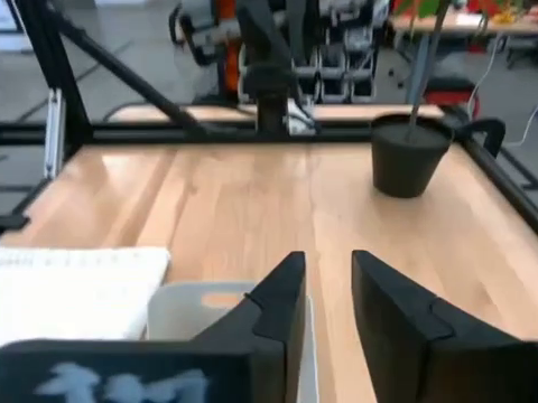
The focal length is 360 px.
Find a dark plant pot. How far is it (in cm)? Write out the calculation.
Position in the image: (410, 155)
Endpoints: (386, 194), (417, 125)
Apparent span = sqrt((417 - 386)^2 + (194 - 125)^2) = 76 px
Real span ≈ 11.5 cm
Depth = focal length * real span / apparent span = 360 * 11.5 / 76 = 54.5 cm
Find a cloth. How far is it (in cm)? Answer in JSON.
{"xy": [38, 292], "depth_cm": 39.1}
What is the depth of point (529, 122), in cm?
289.3
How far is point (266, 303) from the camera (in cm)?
6.9
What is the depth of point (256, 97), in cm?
65.3
